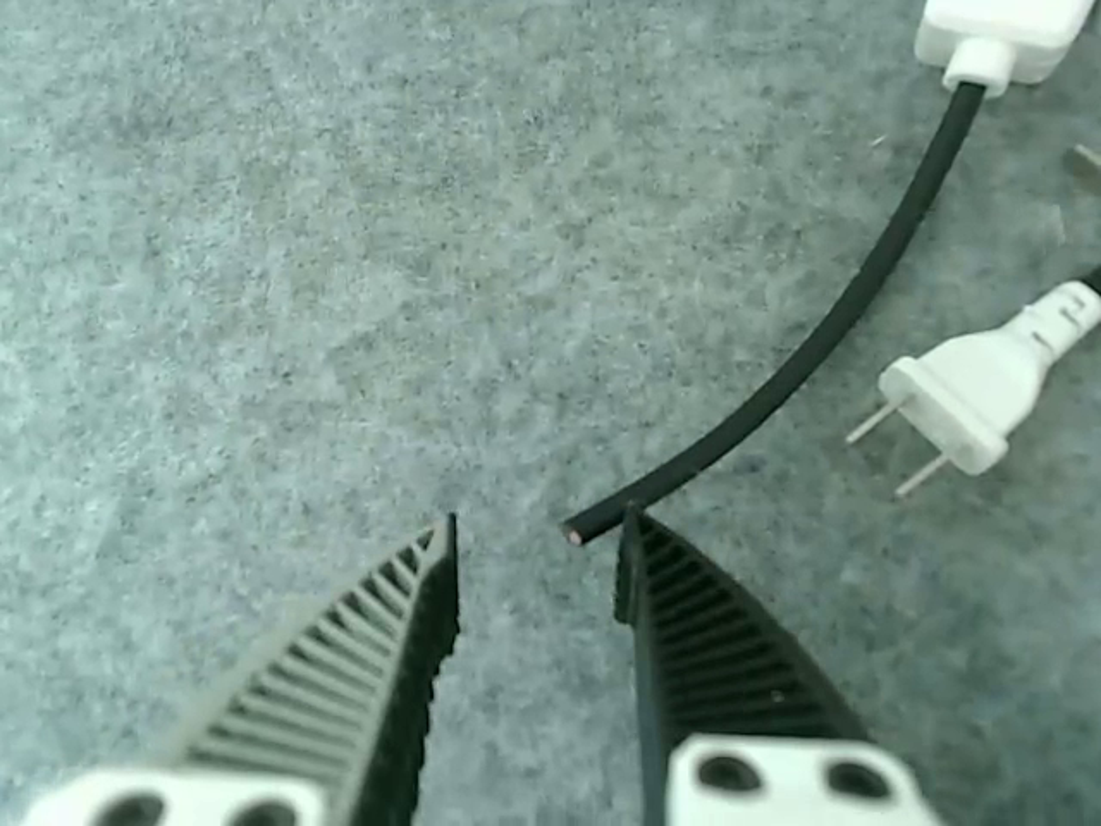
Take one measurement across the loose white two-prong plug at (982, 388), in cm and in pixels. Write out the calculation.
Physical size ≈ 2.1 cm
Edges: (959, 337), (1007, 443)
Size in pixels = √((1007 − 959)² + (443 − 337)²) = 116 px
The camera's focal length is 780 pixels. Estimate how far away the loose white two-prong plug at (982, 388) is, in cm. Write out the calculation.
Depth = focal length × physical size / size in pixels = 780 × 2.1 / 116 = 14.1 cm
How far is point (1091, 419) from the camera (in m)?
0.14
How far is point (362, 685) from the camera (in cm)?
8.8
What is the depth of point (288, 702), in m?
0.09
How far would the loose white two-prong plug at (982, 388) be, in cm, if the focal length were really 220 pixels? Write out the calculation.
Depth = focal length × physical size / size in pixels = 220 × 2.1 / 116 = 4.0 cm
